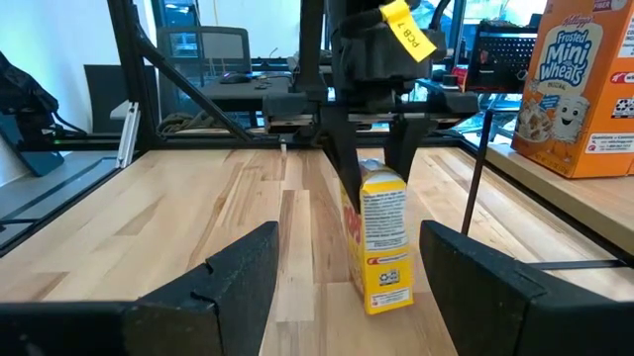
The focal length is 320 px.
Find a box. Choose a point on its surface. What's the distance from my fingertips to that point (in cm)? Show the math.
Where the fingertips would meet: pixel (354, 233), depth ≈ 10.9 cm
Box: pixel (379, 262), depth ≈ 26.3 cm
Ahead = object depth - fingertip depth = 26.3 - 10.9 = 15.4 cm
Right of the fingertips ≈ 3.6 cm
Down from the fingertips ≈ 5.0 cm
Total distance = sqrt(ahead^2 + right^2 + down^2) = sqrt(15.4^2 + 3.6^2 + 5.0^2) = 16.6 cm
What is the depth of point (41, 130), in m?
0.717
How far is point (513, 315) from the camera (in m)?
0.061
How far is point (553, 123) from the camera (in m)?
0.236
